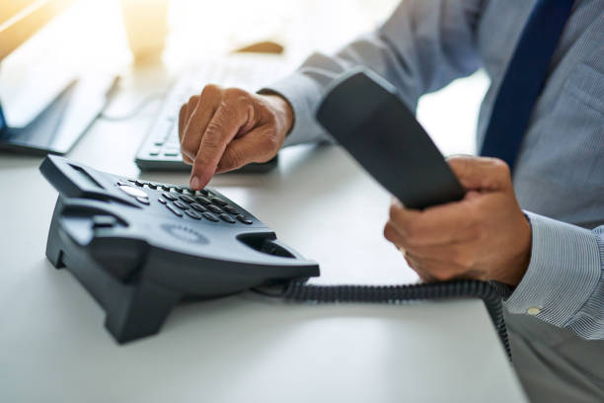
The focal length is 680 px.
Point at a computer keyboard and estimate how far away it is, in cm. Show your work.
Location: (192, 85)
Opposite edges: (137, 162), (277, 57)
Size in the image = sqrt((277 - 137)^2 + (162 - 57)^2) = 175 px
Physical size ≈ 16.0 cm
Distance = focal length * physical size / size in the image = 680 * 16.0 / 175 = 62.2 cm
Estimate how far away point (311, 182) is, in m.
0.491
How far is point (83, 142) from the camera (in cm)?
54.2
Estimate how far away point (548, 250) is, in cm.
38.0
